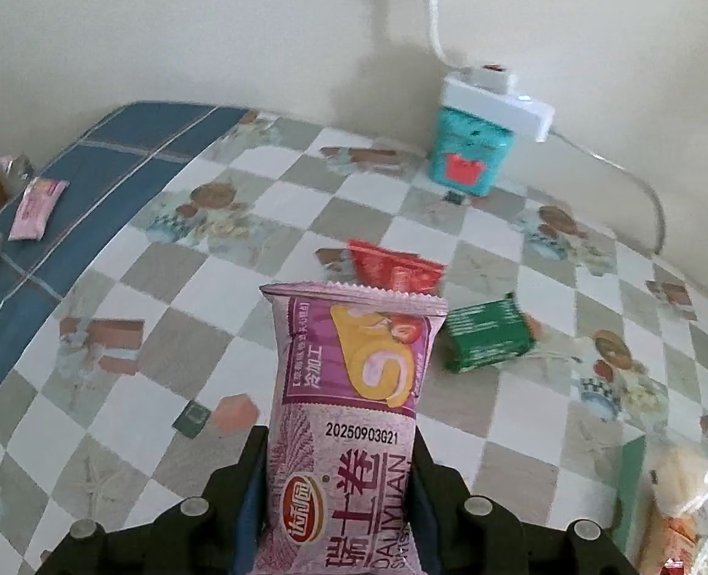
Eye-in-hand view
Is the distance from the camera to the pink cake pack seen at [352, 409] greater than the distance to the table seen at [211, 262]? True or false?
false
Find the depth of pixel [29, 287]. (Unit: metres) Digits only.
0.283
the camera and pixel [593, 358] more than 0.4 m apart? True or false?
false
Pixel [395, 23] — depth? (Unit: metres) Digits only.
0.357
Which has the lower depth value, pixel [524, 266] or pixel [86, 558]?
pixel [86, 558]
